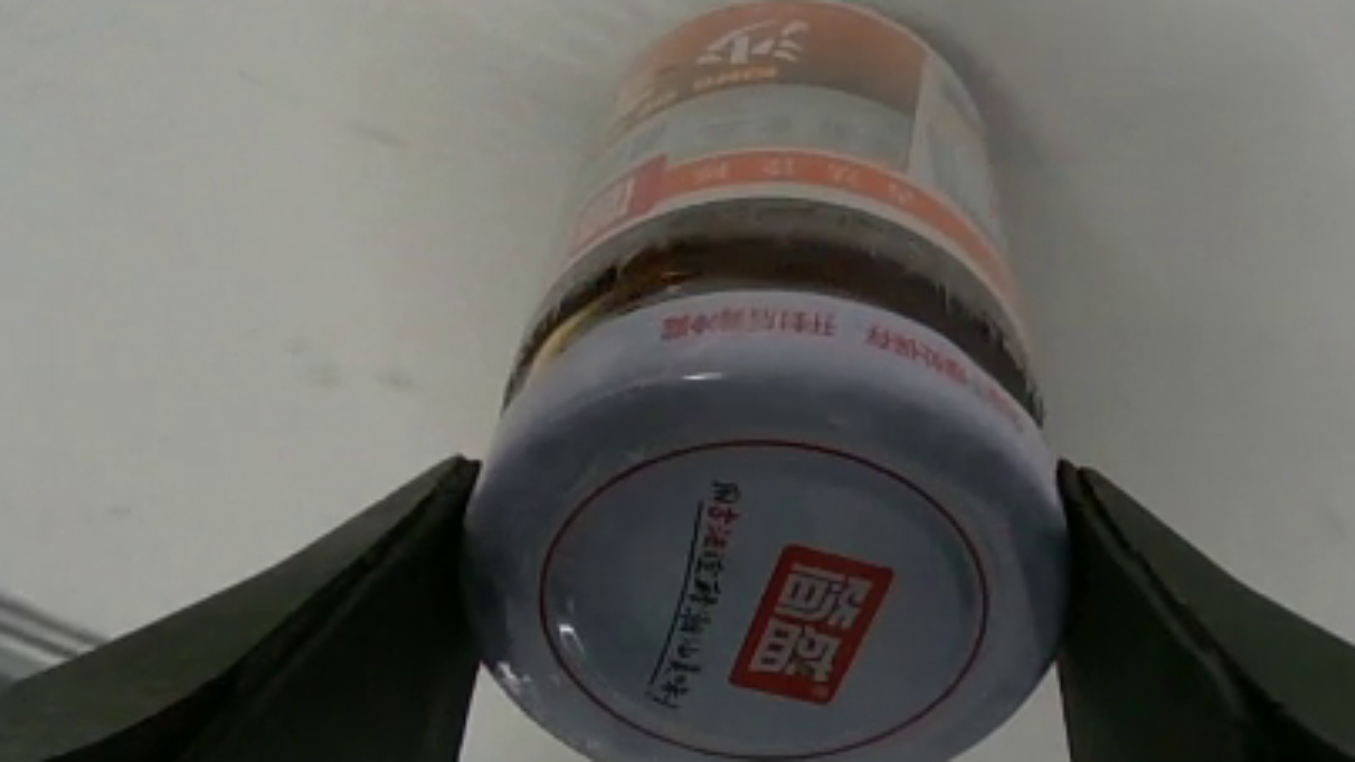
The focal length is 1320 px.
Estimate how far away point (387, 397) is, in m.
0.272
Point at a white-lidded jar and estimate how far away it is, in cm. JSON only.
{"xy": [766, 545], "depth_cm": 12.2}
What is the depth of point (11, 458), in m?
0.291
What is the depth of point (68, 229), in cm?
26.0
